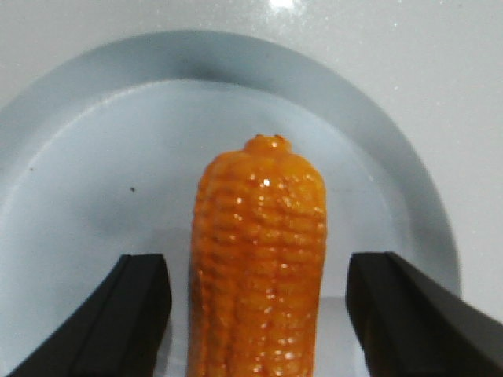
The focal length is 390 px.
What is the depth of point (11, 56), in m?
0.15
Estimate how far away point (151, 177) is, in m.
0.15
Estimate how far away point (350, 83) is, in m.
0.15
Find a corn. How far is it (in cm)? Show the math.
Location: (259, 224)
Opposite edges: (191, 254), (324, 258)
Span in pixels = sqrt((324 - 191)**2 + (258 - 254)**2) = 133 px
True span ~ 4.1 cm
Distance = focal length * true span / span in pixels = 390 * 4.1 / 133 = 12.0 cm
